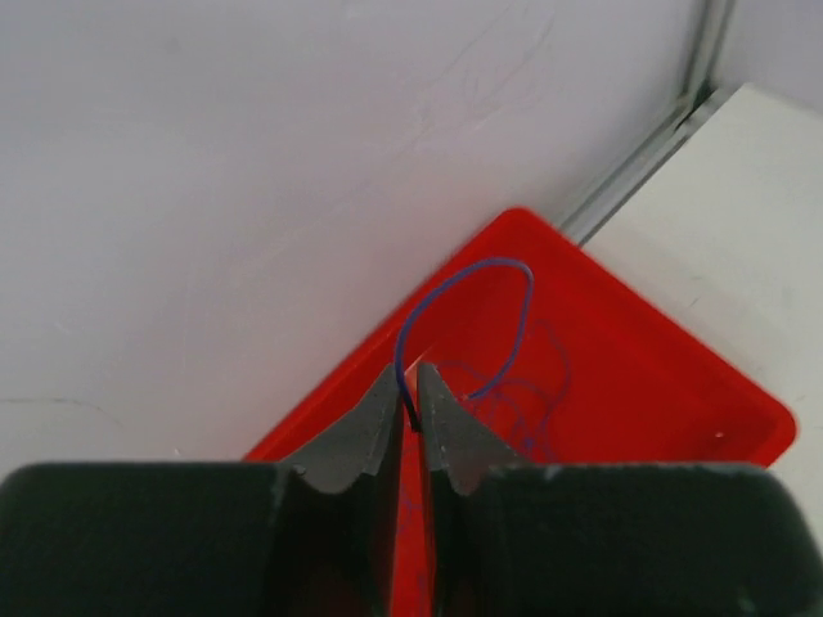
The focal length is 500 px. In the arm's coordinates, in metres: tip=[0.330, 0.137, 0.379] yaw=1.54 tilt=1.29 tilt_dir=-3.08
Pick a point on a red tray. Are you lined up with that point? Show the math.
Red tray: at (650, 395)
Going straight down, the gripper lands at: (516, 483)
Gap right in the image ≈ 0.131 m
Gap up in the image ≈ 0.072 m
Image right, in the arm's axes = (cos(yaw), sin(yaw)) = (cos(1.54), sin(1.54)) = (0.031, 1.000)
Image up, in the arm's axes = (-sin(yaw), cos(yaw)) = (-1.000, 0.031)
Move = gap right × image right + gap up × image up = 0.131 × (0.031, 1.000) + 0.072 × (-1.000, 0.031) = (-0.068, 0.133) m
Goal = tip + move = (0.330, 0.137) + (-0.068, 0.133) = (0.262, 0.270) m
Length of the move = √((-0.068)² + 0.133²) = 0.149 m
Lined up (within 0.02 m)? 0.149 ≥ 0.02, so no
